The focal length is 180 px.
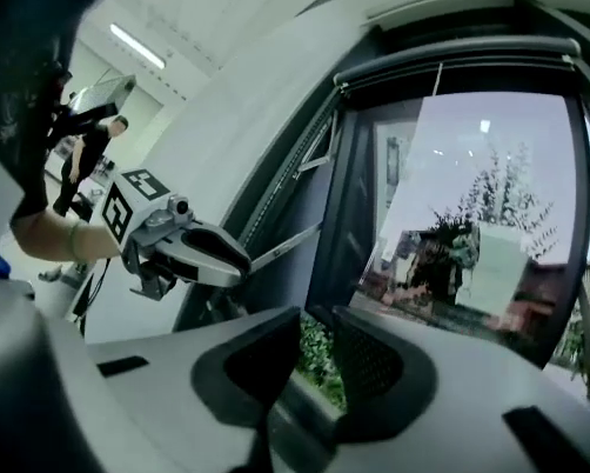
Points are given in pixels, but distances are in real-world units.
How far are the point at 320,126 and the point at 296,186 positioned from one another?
0.597ft

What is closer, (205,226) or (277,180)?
(205,226)

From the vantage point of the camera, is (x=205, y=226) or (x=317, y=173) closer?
(x=205, y=226)

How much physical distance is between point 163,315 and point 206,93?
566 mm

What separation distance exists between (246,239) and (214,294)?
0.163 m

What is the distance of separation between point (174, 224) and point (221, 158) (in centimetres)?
26.9

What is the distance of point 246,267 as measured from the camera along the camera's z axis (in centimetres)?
20.3

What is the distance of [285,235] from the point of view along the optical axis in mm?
519

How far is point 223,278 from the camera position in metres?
0.184

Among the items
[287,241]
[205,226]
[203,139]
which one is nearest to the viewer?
[205,226]

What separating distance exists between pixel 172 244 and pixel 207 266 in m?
0.048

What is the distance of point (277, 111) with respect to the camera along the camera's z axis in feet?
1.445

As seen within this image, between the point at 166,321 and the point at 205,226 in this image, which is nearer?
the point at 205,226

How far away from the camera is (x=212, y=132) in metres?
0.367

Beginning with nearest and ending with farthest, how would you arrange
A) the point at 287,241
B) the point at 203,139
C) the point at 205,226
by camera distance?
the point at 205,226, the point at 203,139, the point at 287,241

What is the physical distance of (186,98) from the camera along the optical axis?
0.304 metres

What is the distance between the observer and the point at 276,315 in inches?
3.91

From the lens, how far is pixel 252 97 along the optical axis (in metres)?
0.385

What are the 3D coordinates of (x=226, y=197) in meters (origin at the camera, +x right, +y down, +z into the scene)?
(-0.178, -0.099, 0.442)

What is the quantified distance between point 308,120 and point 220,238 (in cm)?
43.4

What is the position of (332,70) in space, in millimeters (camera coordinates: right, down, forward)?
(115, -575, 460)

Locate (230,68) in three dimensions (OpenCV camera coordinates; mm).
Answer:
(-171, -407, 326)

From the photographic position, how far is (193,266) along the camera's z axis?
0.572 feet
